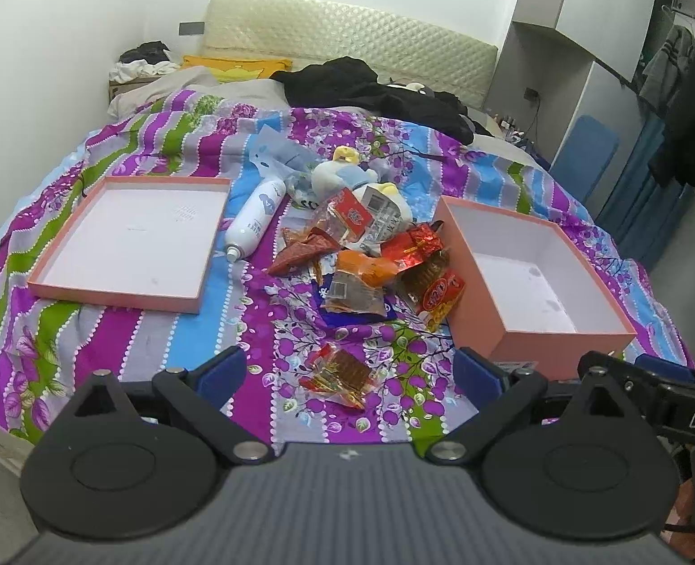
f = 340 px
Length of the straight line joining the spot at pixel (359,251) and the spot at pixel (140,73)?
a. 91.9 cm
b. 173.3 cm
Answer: b
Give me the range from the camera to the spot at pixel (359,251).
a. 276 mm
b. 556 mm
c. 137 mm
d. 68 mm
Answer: b
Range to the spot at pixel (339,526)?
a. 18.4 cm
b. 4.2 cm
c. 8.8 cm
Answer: b
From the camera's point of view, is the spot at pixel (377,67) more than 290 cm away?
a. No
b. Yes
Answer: a
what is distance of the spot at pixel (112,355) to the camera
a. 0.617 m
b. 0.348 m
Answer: b
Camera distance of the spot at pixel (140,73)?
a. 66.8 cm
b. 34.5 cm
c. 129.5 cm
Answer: c
